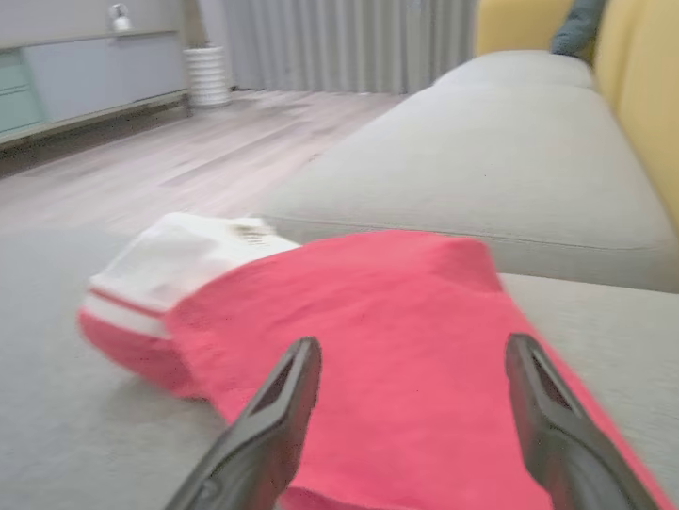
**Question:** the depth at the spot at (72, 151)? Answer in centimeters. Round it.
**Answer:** 254 cm.

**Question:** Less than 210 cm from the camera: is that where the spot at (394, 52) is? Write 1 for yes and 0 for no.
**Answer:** 0

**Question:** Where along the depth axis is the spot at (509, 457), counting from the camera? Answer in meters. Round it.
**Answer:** 0.16 m.

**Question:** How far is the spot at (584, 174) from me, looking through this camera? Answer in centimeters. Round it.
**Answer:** 60 cm.

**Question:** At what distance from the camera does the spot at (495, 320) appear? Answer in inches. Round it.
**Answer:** 9 in.

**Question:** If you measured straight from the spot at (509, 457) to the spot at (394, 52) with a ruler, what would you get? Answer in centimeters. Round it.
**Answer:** 379 cm.

